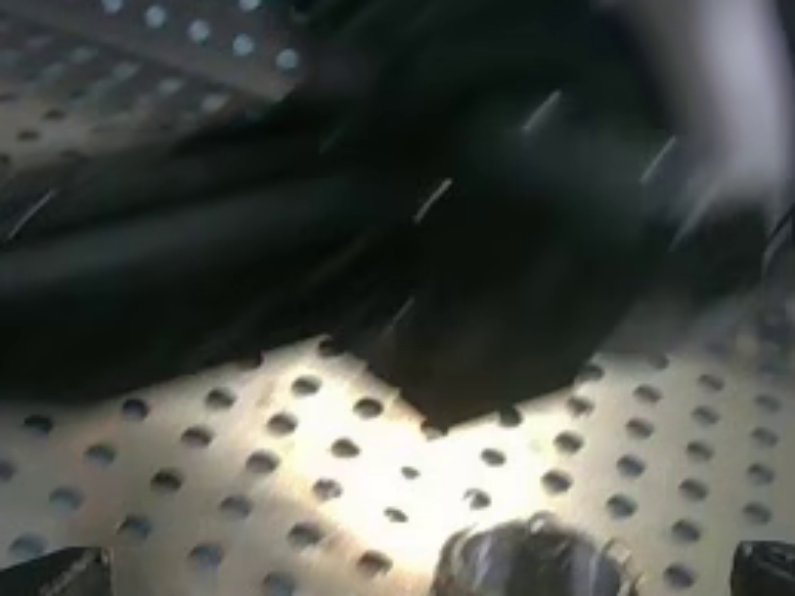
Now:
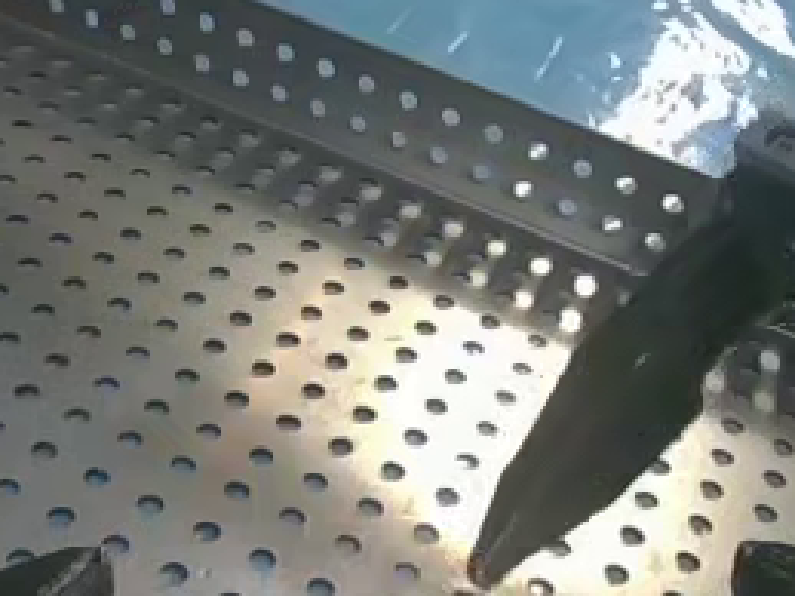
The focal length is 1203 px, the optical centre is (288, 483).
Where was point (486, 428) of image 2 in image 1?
hidden
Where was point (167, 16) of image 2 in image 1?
out of view
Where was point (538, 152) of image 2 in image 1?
hidden
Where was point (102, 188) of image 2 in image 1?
out of view
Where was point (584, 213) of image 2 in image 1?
hidden
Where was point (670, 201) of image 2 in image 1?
hidden
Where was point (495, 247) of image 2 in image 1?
hidden
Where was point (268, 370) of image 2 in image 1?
hidden
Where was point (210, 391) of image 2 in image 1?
hidden
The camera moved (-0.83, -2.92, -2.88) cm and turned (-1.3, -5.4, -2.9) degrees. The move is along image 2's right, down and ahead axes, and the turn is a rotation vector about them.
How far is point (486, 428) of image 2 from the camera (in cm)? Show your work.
In image 1: hidden, so can't triangulate
Estimated depth ≈ 30.7 cm
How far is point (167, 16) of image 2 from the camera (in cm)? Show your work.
In image 1: out of view, so can't triangulate
Estimated depth ≈ 39.1 cm
